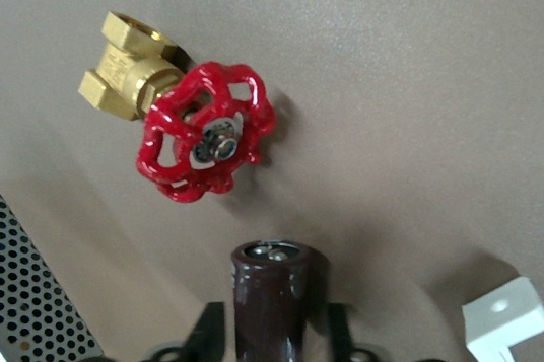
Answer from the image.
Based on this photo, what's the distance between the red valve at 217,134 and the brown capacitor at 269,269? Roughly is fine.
Roughly 5cm
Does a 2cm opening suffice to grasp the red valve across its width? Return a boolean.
False
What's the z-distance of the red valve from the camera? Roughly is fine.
Roughly 13cm
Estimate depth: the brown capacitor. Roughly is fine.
Roughly 14cm
